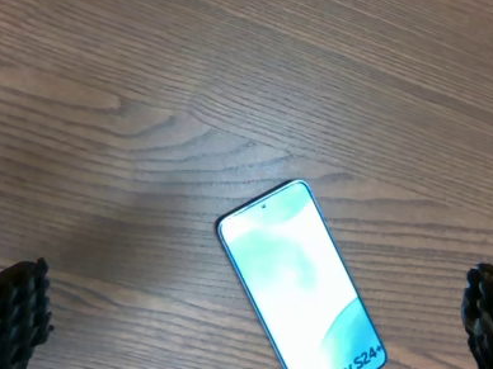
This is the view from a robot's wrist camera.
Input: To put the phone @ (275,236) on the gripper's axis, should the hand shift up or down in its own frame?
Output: It's down in the gripper's frame.
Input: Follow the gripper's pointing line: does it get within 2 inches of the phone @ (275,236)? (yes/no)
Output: no
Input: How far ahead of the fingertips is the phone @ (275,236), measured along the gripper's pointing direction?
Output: Around 16.6 centimeters forward.
